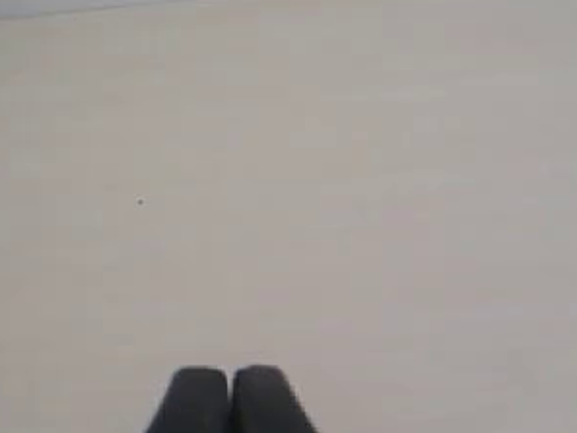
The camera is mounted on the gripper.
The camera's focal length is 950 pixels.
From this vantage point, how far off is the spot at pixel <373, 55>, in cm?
59.2
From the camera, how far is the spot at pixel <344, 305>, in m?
0.407
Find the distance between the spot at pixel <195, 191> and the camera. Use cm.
48.3
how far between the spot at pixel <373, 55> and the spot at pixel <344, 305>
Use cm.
23.2
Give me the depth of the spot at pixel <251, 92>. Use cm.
56.3
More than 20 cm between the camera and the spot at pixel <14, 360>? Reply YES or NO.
YES
